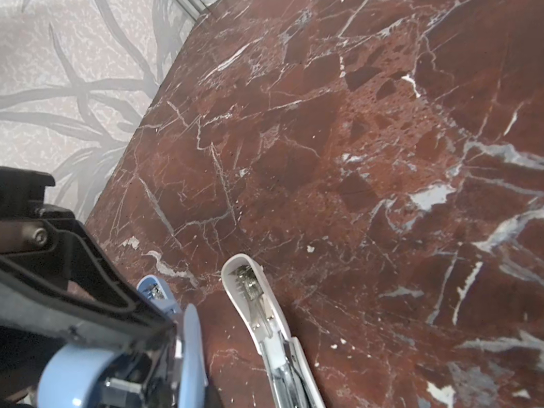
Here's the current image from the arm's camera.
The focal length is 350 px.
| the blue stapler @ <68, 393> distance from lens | 7.5 cm |
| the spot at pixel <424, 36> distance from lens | 30.2 cm |
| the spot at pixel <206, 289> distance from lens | 30.9 cm |
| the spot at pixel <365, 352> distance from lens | 21.2 cm |
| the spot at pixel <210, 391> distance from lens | 8.7 cm |
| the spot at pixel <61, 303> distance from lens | 8.3 cm |
